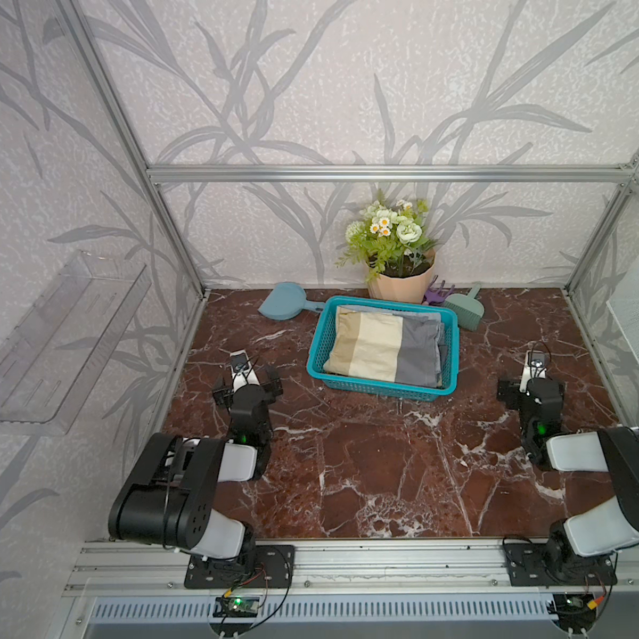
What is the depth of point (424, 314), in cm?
104.2
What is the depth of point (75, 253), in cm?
75.9
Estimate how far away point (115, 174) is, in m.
0.880
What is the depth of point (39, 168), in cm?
67.9
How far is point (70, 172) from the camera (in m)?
0.749
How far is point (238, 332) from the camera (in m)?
1.133
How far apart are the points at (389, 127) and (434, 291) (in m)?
0.506
